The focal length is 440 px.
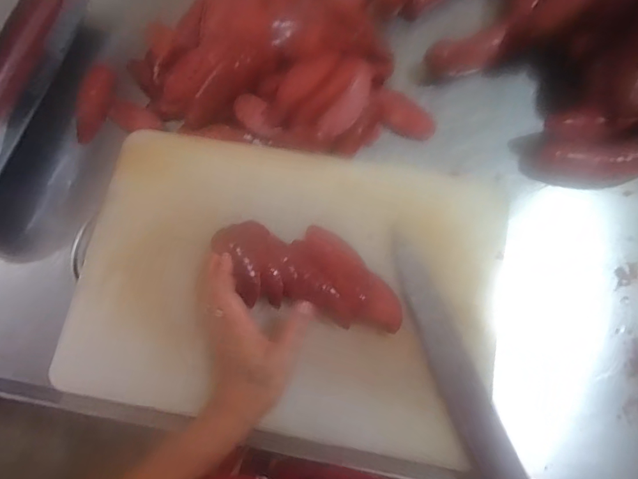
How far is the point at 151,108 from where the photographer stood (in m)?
0.555

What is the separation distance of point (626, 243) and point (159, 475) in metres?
0.530

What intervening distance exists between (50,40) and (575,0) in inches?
23.22

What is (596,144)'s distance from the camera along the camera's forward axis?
473 mm

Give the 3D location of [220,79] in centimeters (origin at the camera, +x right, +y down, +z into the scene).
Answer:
(-11.2, -18.2, 51.3)

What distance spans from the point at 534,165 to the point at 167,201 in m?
0.417

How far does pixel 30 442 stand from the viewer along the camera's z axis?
1.252m

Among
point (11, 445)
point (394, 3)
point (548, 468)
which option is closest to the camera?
point (548, 468)

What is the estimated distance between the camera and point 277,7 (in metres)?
0.545

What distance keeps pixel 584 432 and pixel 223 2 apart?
0.626 metres

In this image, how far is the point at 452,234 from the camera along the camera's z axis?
465 millimetres

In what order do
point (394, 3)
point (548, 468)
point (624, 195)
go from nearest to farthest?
point (548, 468) < point (624, 195) < point (394, 3)

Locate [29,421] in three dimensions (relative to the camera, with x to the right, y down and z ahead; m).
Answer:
(-0.820, 0.518, 1.257)

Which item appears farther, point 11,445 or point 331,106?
point 11,445

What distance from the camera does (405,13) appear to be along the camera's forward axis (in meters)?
0.561

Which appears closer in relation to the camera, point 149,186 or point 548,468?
point 548,468

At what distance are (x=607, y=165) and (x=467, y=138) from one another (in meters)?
0.152

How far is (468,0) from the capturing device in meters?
0.568

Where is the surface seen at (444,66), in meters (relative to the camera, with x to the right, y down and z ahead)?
(0.155, -0.215, 0.554)

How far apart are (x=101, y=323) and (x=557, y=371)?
0.494m

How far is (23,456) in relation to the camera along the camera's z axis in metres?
1.250

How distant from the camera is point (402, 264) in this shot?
0.460m

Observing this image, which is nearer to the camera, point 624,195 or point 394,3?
point 624,195
